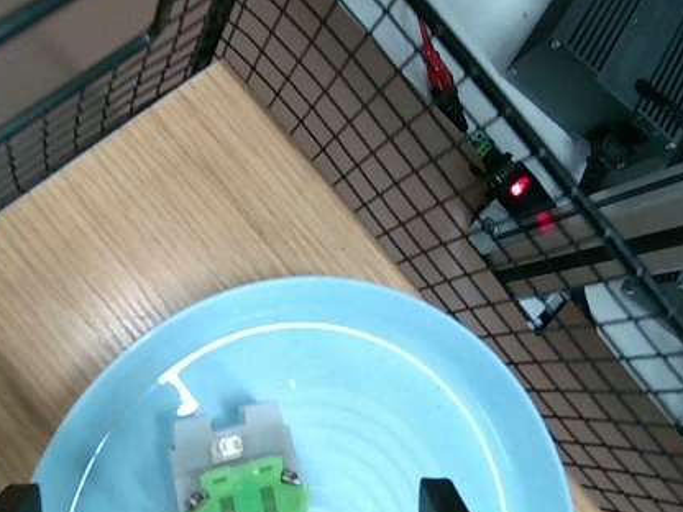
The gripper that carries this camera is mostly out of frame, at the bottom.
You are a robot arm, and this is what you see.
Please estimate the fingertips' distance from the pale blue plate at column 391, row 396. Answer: Roughly 0.082 meters
